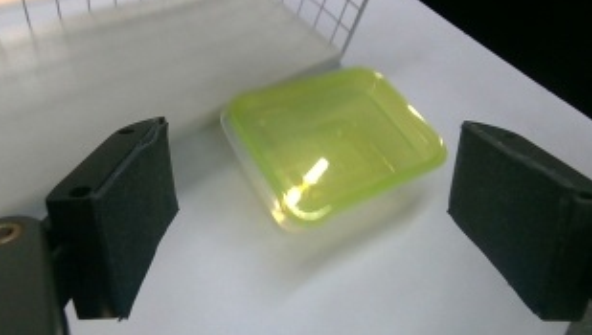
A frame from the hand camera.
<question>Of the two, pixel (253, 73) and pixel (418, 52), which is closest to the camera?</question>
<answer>Pixel (253, 73), it seems.</answer>
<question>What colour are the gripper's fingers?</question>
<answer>The gripper's fingers are black.</answer>
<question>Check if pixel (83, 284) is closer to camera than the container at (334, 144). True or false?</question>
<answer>True.</answer>
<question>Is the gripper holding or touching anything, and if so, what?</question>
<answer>The gripper is open and isn't holding anything.</answer>
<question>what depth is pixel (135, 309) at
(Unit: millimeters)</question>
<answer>Maybe 239 mm.</answer>
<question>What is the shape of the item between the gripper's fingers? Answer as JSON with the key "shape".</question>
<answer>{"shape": "rectangular with rounded corners"}</answer>
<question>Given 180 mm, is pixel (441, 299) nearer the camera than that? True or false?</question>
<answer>False.</answer>
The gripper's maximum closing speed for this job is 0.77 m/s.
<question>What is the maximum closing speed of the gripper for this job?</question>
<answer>The maximum closing speed is 0.77 m/s.</answer>
